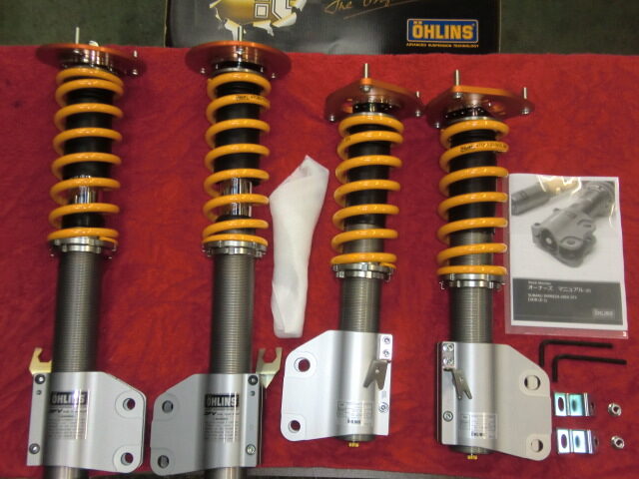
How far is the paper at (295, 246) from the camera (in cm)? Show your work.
Endpoints: (308, 155), (277, 337)
Physical span ≈ 25.2 cm
Span in pixels = √((308 - 277)² + (337 - 155)²) = 185 px
Focal length ≈ 660 px
Distance = focal length × physical span / span in pixels = 660 × 25.2 / 185 = 89.9 cm
